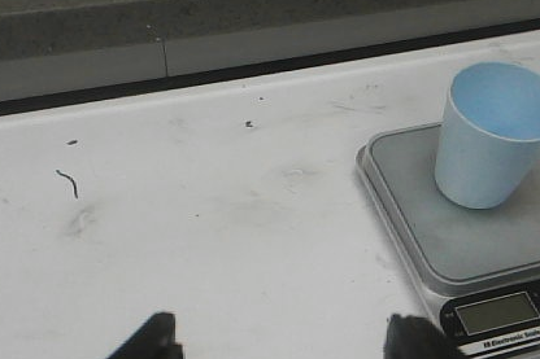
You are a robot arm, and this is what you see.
Is the cup less than 100mm wide from edge to edge? Reply YES or NO. YES
Would moving the cup left or right bring it to the horizontal centre of the image? left
